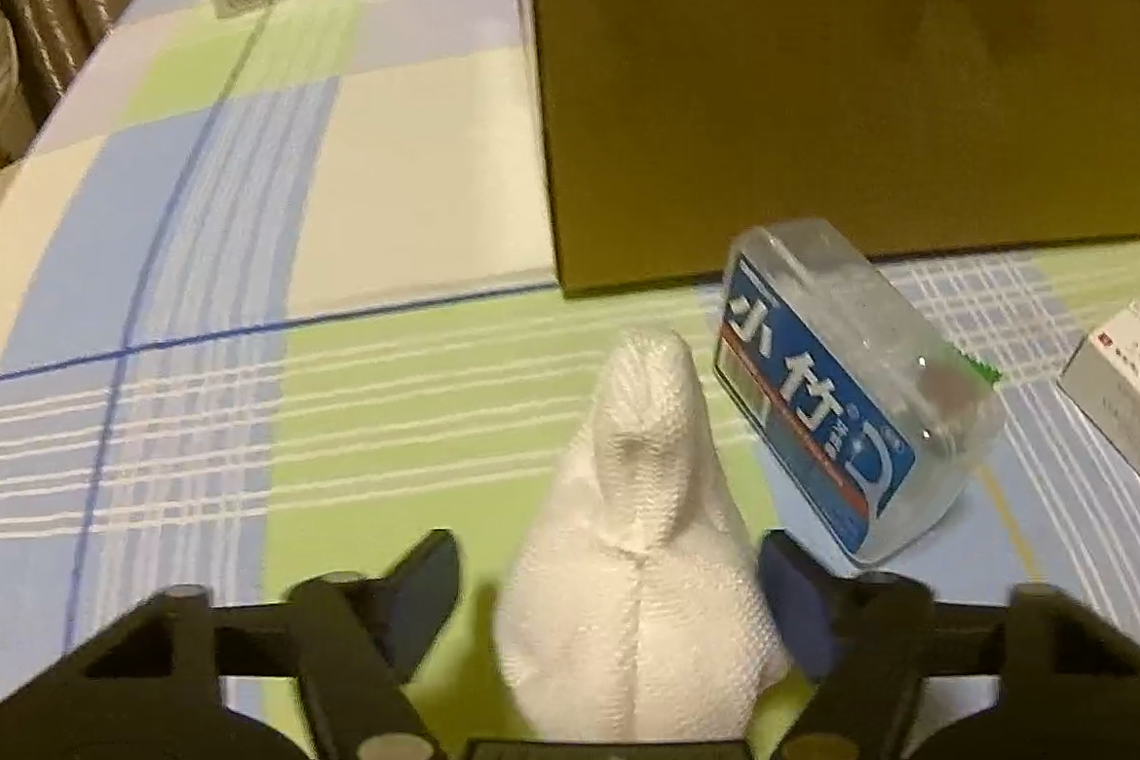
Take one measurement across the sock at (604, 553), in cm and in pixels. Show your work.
Physical span ≈ 4.5 cm
Edge pixels: (508, 575), (744, 523)
Apparent span = sqrt((744 - 508)^2 + (575 - 523)^2) = 242 px
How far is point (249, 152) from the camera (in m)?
0.299
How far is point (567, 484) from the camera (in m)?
0.130
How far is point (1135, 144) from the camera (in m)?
0.214
